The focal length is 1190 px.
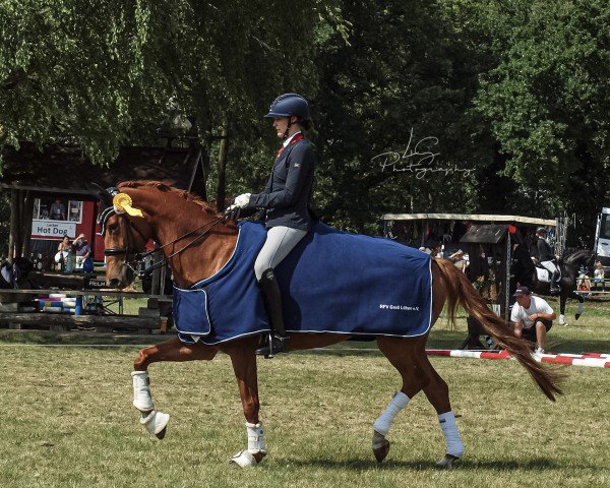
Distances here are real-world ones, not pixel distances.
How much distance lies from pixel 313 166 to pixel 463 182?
1650 inches

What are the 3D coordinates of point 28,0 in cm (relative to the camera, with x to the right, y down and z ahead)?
(-471, -415, 2027)

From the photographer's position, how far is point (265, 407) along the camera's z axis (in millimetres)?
13078

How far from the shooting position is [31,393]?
45.2 feet

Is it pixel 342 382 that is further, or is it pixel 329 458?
pixel 342 382

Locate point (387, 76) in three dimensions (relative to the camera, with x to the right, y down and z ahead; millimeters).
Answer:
(3357, -6776, 48156)

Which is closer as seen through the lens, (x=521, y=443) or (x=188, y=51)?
(x=521, y=443)

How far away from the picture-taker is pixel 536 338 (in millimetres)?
20219

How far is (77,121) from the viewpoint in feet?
71.5

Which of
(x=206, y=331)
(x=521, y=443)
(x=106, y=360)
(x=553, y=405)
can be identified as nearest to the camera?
(x=206, y=331)

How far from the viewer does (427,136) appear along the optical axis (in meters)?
47.2

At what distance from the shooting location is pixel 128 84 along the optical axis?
21469 millimetres

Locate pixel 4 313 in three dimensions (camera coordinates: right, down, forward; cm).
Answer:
(-612, 142, 2422)

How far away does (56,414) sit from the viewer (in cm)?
1215

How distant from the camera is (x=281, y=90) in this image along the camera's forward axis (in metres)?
25.4

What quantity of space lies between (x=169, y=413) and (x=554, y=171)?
3789 centimetres

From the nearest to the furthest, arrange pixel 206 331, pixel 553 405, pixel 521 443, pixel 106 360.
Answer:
pixel 206 331, pixel 521 443, pixel 553 405, pixel 106 360

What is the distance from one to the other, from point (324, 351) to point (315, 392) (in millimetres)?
7177

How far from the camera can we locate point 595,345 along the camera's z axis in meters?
24.2

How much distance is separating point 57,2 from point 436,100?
29086 mm

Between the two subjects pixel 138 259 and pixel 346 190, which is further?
pixel 346 190

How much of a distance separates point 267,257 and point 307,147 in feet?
3.08

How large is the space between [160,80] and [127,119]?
970 millimetres
